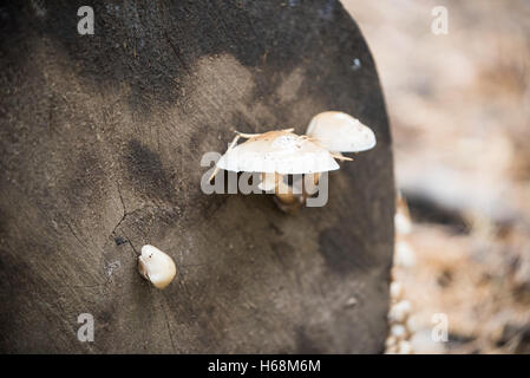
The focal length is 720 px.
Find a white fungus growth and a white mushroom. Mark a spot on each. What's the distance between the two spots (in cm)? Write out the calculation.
White fungus growth: pixel (340, 132), depth ≈ 32.1 cm
White mushroom: pixel (277, 160), depth ≈ 29.3 cm
Gap across the image ≈ 3.2 cm
Depth gap = 32.1 - 29.3 = 2.8 cm
Straight-line distance = √(gap across the image² + depth gap²) = √(3.2² + 2.8²) = 4.3 cm
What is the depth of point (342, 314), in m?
0.385
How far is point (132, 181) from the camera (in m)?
0.303
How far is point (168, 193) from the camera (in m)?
0.314
